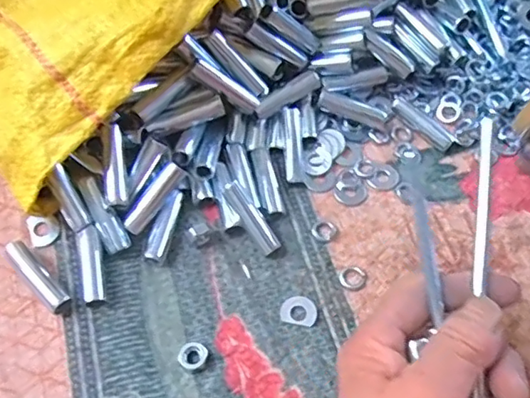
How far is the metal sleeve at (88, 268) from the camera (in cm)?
28.4
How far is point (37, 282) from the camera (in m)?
0.274
